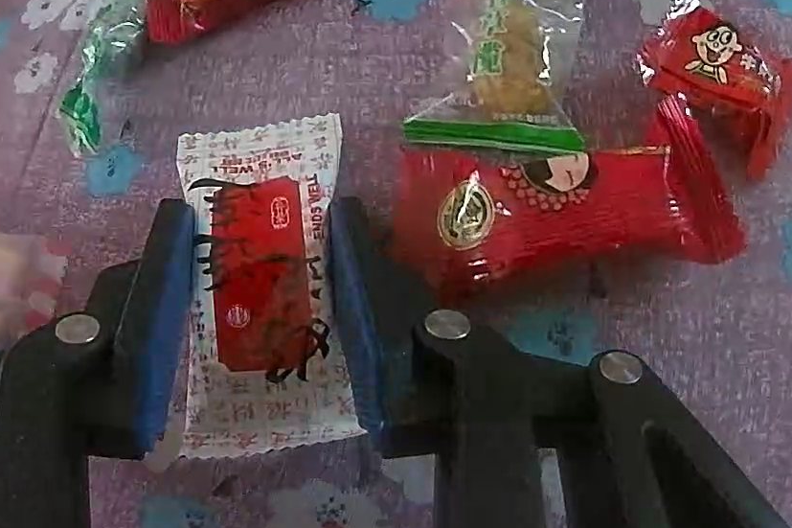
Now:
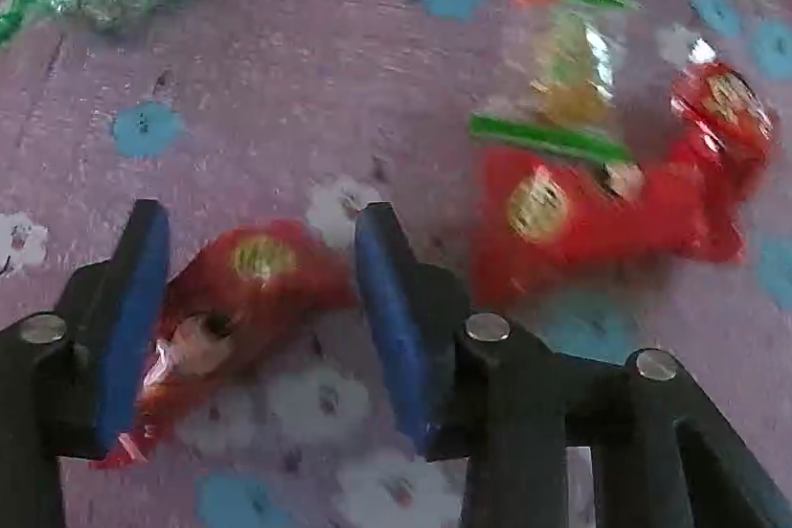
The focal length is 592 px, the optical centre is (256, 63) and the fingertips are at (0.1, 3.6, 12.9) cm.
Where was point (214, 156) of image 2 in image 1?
[167, 189]
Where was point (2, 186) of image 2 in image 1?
[3, 235]
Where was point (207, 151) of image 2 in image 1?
[162, 186]
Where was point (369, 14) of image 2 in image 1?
[313, 32]
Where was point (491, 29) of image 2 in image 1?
[438, 25]
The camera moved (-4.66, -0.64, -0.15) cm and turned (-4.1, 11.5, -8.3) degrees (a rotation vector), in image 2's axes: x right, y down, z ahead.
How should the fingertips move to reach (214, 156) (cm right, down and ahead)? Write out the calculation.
Match in image 1: (167, 189)
Lens distortion: small
Corrected for the turn = (167, 189) rotated by (4.1, -11.5, 8.3) degrees = (27, 127)
Shift in x = 27 − 214 = -187 px
Pixels from centre = 27 − 256 = -229 px
Depth = (focal length × move right − pixels from centre × move ahead) ÷ shift = (592 × (-4.66) − (-229) × (-0.15)) ÷ (-187) = (-2758.72 − 34.35) ÷ (-187) = -2793.07 ÷ (-187) = 14.9 cm
Right of the camera = (x − centre x) × depth ÷ focal length = (214 − 256) × 14.9 ÷ 592 = -1.1 cm
Down from the camera = (y − centre y) × depth ÷ focal length = (156 − 63) × 14.9 ÷ 592 = 2.3 cm
From the fingertips = (right, down, depth) − fingertips = (-1.1, 2.3, 14.9) − (0.1, 3.6, 12.9) = (-1.2, -1.3, 2.0) cm
Between the fingers? no
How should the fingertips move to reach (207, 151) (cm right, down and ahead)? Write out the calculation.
Match in image 1: (162, 186)
Lens distortion: small
Corrected for the turn = (162, 186) rotated by (4.1, -11.5, 8.3) degrees = (22, 124)
Shift in x = 22 − 207 = -185 px
Pixels from centre = 22 − 256 = -234 px
Depth = (focal length × move right − pixels from centre × move ahead) ÷ shift = (592 × (-4.66) − (-234) × (-0.15)) ÷ (-185) = (-2758.72 − 35.1) ÷ (-185) = -2793.82 ÷ (-185) = 15.1 cm
Right of the camera = (x − centre x) × depth ÷ focal length = (207 − 256) × 15.1 ÷ 592 = -1.2 cm
Down from the camera = (y − centre y) × depth ÷ focal length = (151 − 63) × 15.1 ÷ 592 = 2.2 cm
From the fingertips = (right, down, depth) − fingertips = (-1.2, 2.2, 15.1) − (0.1, 3.6, 12.9) = (-1.3, -1.4, 2.2) cm
Between the fingers? no
